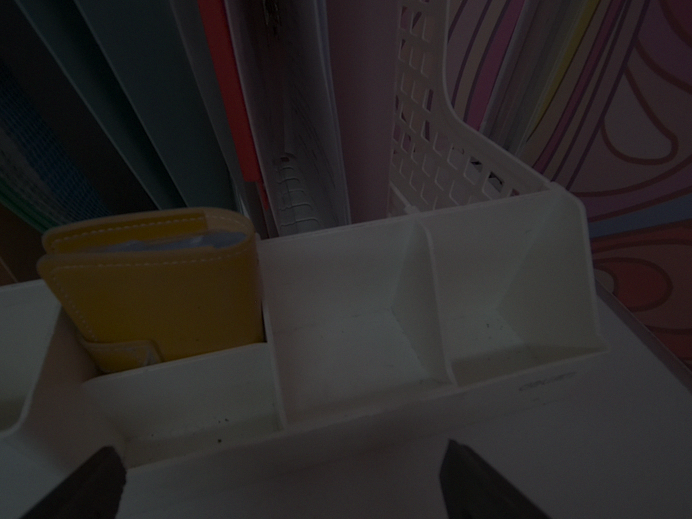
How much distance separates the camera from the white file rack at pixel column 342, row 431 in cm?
From where the picture was taken, the white file rack at pixel column 342, row 431 is about 16.0 cm away.

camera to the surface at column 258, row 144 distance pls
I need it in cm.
In camera coordinates, the surface at column 258, row 144 has a depth of 14.0 cm.

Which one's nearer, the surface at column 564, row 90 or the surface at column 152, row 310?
Of the surface at column 564, row 90 and the surface at column 152, row 310, the shallower in depth is the surface at column 152, row 310.

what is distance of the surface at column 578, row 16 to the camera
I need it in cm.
From where the picture was taken, the surface at column 578, row 16 is about 34.6 cm away.

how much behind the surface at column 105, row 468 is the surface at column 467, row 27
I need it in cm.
Relative to the camera, the surface at column 467, row 27 is deeper than the surface at column 105, row 468 by 32.6 cm.

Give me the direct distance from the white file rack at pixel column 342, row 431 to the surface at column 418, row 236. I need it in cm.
The Euclidean distance from the white file rack at pixel column 342, row 431 to the surface at column 418, row 236 measures 9.8 cm.

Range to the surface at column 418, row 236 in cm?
The range from the camera to the surface at column 418, row 236 is 18.7 cm.

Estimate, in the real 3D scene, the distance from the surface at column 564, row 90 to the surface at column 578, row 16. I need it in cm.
Between the surface at column 564, row 90 and the surface at column 578, row 16, the distance is 5.4 cm.

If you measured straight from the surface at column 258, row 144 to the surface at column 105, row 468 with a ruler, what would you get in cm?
The 3D distance between the surface at column 258, row 144 and the surface at column 105, row 468 comes to 11.6 cm.

